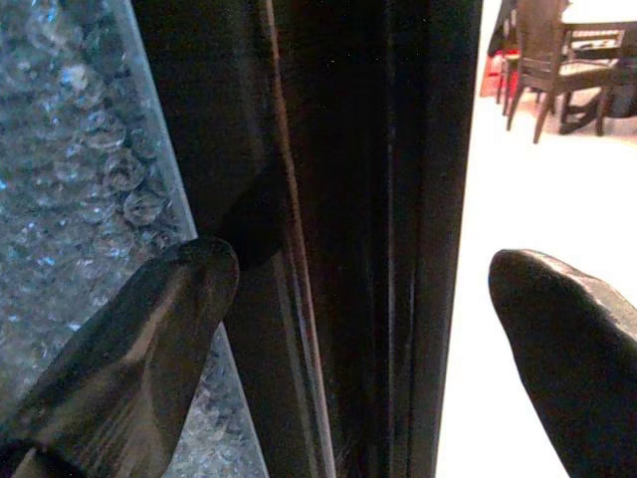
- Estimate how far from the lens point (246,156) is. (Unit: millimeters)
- 94 mm
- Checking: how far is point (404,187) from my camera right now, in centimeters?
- 11.9 cm
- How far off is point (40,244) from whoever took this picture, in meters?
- 0.102 m
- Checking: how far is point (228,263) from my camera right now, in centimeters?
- 9.1 cm
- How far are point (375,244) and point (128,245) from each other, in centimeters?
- 7.2 cm
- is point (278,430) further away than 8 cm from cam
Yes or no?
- Yes
